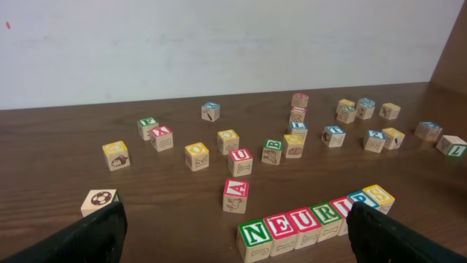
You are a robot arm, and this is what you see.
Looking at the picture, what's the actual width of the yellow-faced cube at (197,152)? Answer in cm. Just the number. 3.8
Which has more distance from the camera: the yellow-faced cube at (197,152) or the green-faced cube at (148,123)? green-faced cube
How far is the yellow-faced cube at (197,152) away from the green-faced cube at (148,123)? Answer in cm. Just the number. 12.6
